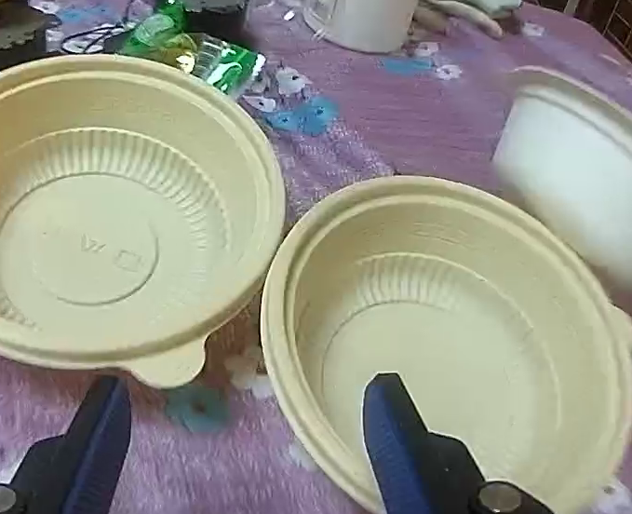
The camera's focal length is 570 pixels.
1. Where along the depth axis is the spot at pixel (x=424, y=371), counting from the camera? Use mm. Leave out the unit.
233
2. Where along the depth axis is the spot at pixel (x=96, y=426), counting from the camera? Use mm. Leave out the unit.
95
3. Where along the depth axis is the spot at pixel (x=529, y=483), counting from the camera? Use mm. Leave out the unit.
191
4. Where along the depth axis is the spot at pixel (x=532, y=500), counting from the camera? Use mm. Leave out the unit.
79
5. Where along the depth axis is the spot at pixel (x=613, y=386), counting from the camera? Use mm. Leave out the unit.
196
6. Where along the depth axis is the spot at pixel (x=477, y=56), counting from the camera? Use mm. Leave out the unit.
460
